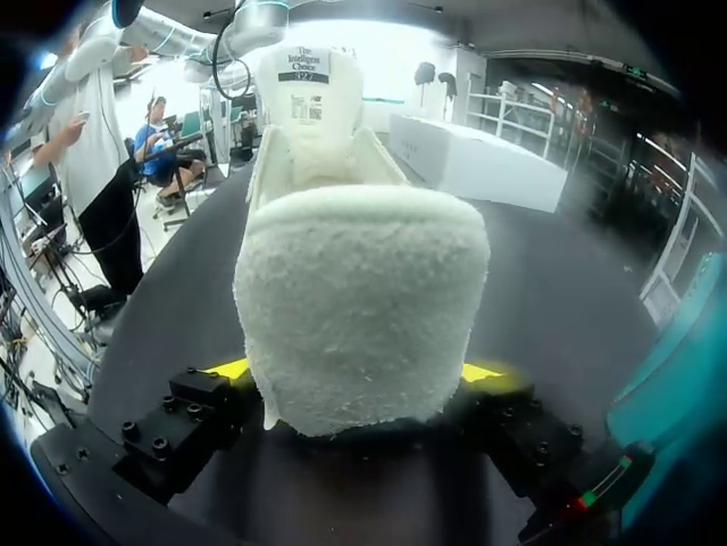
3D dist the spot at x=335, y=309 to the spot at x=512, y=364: 0.146 m.
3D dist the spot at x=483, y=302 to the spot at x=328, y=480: 0.166 m.
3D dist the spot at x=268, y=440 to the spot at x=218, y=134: 2.160 m.
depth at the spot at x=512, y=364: 0.130 m.
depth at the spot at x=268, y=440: 0.094 m.
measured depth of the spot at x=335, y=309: 0.052 m.
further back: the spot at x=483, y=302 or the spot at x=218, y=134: The spot at x=218, y=134.
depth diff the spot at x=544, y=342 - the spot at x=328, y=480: 0.060 m.
